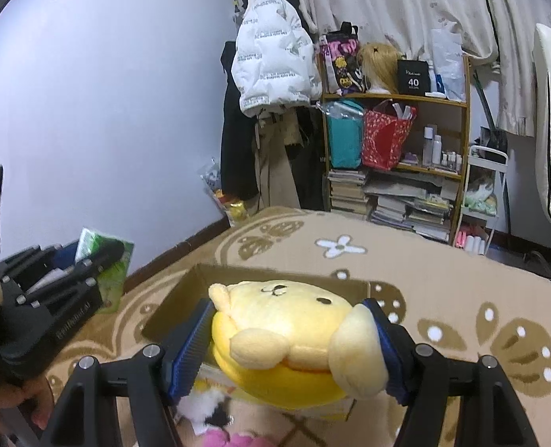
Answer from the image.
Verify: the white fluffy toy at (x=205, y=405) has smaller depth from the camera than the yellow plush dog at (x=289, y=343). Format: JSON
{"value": false}
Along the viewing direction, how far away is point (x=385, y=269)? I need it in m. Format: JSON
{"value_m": 0.431}
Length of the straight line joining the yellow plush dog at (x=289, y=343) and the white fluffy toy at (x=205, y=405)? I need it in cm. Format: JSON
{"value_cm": 22.9}
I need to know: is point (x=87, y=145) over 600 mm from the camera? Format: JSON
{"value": true}
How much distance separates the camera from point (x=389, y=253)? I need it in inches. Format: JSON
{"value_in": 18.5}
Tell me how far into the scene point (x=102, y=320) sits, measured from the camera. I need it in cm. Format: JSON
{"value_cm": 40.2}
